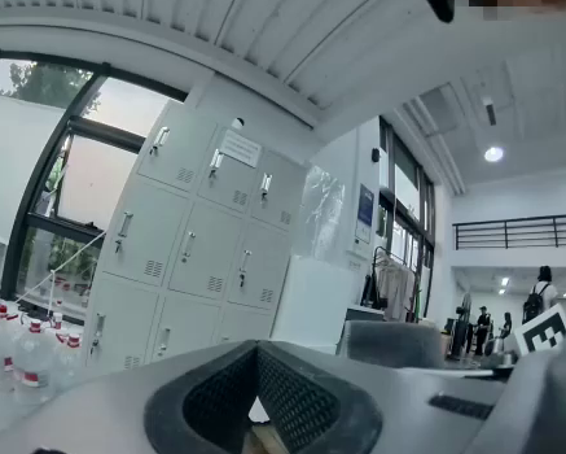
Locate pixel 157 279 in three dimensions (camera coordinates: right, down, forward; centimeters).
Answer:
(-53.4, 22.0, 70.7)

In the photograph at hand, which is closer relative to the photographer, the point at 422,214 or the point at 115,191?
the point at 115,191

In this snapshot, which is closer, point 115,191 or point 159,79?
point 115,191

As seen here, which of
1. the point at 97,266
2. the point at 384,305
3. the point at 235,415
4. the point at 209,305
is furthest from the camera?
the point at 384,305

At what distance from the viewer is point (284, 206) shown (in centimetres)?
113.1

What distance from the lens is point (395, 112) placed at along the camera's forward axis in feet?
12.663

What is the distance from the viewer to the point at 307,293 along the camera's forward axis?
1.113 meters

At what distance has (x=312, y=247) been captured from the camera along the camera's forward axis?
4.326 feet

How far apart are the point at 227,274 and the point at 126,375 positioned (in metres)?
0.882

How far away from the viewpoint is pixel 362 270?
87.58 inches

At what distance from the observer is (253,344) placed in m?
0.093

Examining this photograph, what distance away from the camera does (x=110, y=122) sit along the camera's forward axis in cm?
118.3

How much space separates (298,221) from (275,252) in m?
0.295

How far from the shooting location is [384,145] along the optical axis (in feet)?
12.620

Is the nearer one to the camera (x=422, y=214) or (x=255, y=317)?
(x=255, y=317)

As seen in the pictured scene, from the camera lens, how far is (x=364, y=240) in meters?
2.308

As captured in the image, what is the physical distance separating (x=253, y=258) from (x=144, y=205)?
579 millimetres

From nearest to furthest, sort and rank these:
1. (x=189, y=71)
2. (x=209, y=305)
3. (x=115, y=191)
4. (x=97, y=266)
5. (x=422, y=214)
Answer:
(x=97, y=266)
(x=209, y=305)
(x=115, y=191)
(x=189, y=71)
(x=422, y=214)

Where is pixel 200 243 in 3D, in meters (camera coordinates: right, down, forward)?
(-0.377, 0.070, 0.836)

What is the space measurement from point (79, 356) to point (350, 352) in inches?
40.89

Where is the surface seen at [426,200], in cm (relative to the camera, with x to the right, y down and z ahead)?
(395.5, -78.9, 493.5)

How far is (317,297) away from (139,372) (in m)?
1.184

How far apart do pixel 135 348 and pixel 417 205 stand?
573.1 cm
